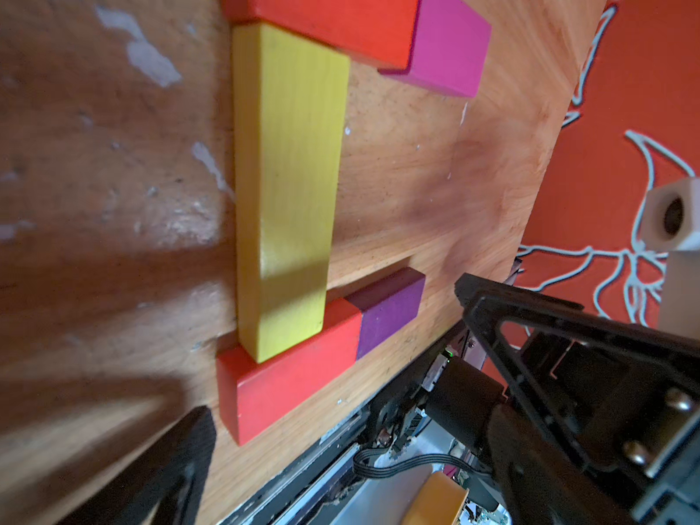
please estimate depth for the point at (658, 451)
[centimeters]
11.3 centimeters.
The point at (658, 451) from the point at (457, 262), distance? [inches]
6.2 inches.
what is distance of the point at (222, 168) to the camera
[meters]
0.080 meters.
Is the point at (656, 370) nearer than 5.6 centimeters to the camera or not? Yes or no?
No.
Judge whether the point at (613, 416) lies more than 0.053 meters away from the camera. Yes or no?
Yes.
